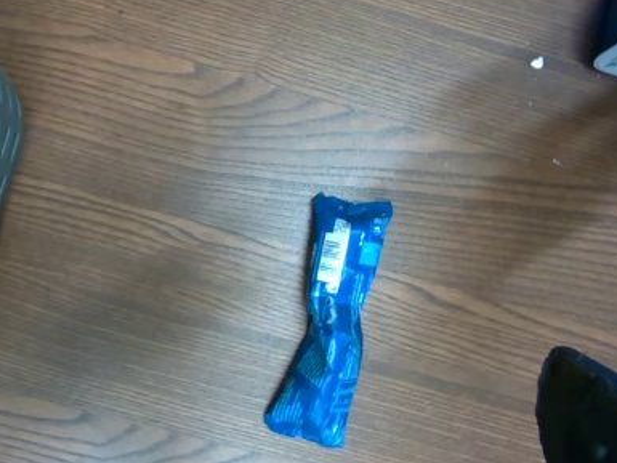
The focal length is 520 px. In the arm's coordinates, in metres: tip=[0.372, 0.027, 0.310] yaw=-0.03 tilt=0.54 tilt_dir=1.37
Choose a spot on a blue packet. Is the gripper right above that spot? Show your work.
Blue packet: at (310, 407)
Spot straight below the gripper: (214, 263)
Error right in the picture ≈ 0.071 m
Error up in the picture ≈ -0.104 m
Picture right, in the arm's axes = (cos(yaw), sin(yaw)) = (cos(-0.03), sin(-0.03)) = (1.000, -0.030)
Picture up, in the arm's axes = (-sin(yaw), cos(yaw)) = (0.030, 1.000)
Move = error right × picture right + error up × picture up = 0.071 × (1.000, -0.030) + (-0.104) × (0.030, 1.000) = (0.068, -0.106) m
Goal = tip + move = (0.372, 0.027) + (0.068, -0.106) = (0.440, -0.079) m
Distance to move = √(0.068² + (-0.106)²) = 0.126 m
Lined up (within 0.02 m)? 0.126 ≥ 0.02, so no
